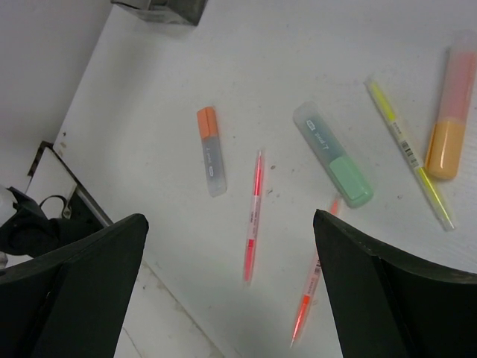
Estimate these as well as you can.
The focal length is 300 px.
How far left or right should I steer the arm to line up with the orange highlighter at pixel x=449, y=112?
Close to 0.168 m right.
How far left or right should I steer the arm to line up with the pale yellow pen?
Close to 0.149 m right.
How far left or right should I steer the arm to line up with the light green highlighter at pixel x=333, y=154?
Close to 0.093 m right.
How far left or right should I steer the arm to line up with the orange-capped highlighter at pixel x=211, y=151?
Close to 0.030 m left.
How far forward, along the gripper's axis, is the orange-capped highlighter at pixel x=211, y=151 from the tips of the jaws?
Close to 0.186 m.
